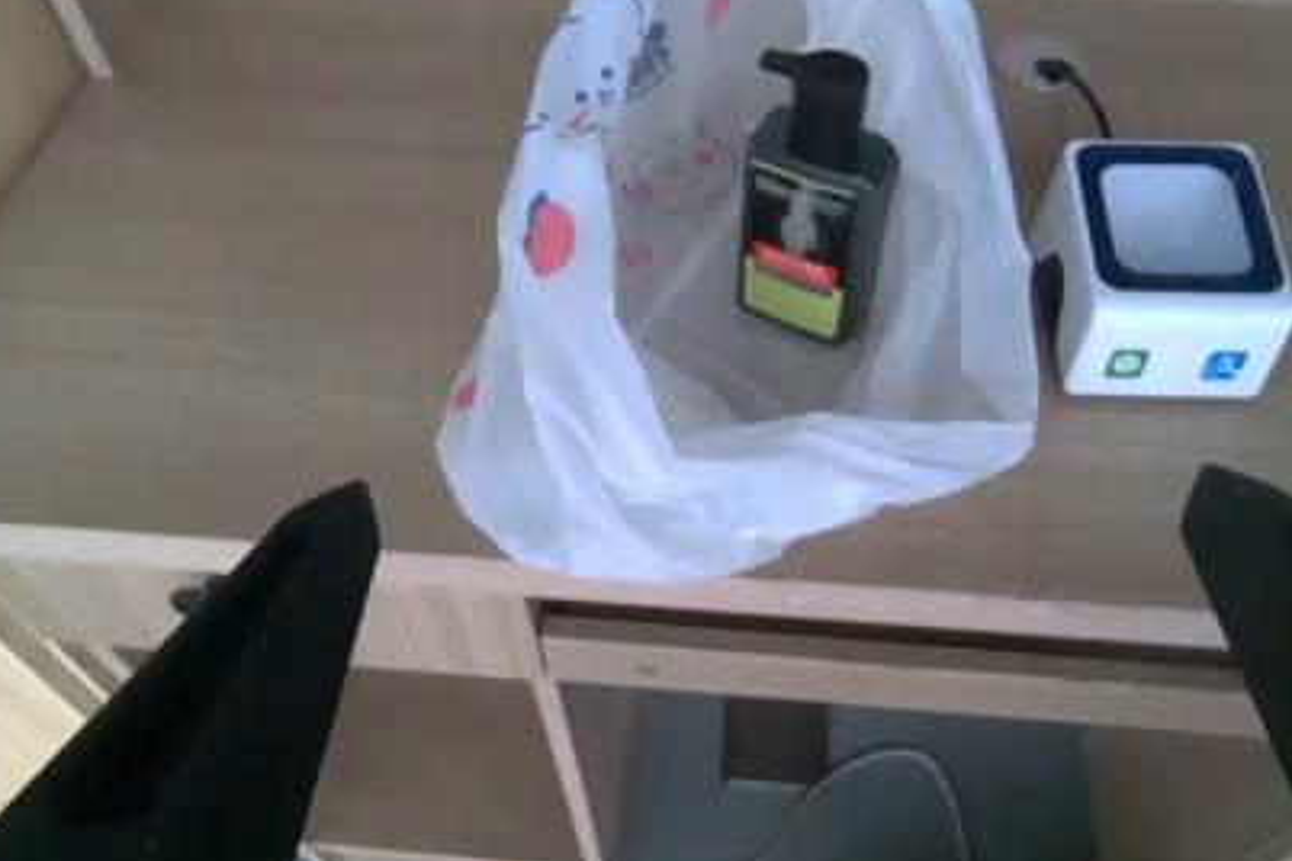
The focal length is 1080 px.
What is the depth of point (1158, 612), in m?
0.451
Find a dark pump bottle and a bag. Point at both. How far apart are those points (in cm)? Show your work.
Dark pump bottle: pixel (824, 165), depth ~ 45.5 cm
Bag: pixel (637, 438), depth ~ 36.7 cm
Offset across the image ~ 14.8 cm
Depth offset = 45.5 - 36.7 = 8.8 cm
Distance = sqrt(offset across the image**2 + depth offset**2) = sqrt(14.8**2 + 8.8**2) = 17.2 cm
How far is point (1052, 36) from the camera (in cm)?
68.9
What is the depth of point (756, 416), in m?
0.501
